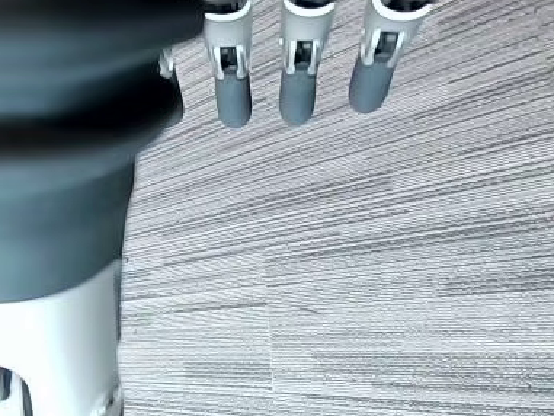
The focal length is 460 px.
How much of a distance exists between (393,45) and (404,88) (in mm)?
612

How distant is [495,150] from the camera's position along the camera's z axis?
0.65m

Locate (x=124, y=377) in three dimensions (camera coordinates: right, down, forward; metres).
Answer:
(-0.333, 0.373, 0.969)

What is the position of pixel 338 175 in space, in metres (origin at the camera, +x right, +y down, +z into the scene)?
(0.096, -0.051, 0.765)

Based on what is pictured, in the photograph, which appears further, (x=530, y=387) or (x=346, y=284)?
(x=346, y=284)

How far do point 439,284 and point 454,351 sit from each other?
8.8cm

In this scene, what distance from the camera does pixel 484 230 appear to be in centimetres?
64.9

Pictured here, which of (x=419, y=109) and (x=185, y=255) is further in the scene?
(x=185, y=255)

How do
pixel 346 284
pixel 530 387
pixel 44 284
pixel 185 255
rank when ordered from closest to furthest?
pixel 44 284 < pixel 530 387 < pixel 346 284 < pixel 185 255

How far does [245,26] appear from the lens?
0.13 m

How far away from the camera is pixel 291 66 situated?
0.16m

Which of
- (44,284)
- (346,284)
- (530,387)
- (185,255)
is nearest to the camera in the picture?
(44,284)

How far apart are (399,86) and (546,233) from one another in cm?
27.9

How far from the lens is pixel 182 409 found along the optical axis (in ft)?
2.88

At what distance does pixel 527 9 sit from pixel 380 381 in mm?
537

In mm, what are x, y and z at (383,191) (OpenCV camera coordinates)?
(156, -24, 722)

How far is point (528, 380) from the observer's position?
2.006ft

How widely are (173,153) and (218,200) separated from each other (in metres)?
0.17

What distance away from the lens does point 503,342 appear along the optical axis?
0.63 m

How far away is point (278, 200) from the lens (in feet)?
2.68

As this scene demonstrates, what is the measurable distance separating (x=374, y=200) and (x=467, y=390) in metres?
0.28

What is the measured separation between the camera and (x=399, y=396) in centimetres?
68.2

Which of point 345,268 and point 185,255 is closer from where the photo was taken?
point 345,268
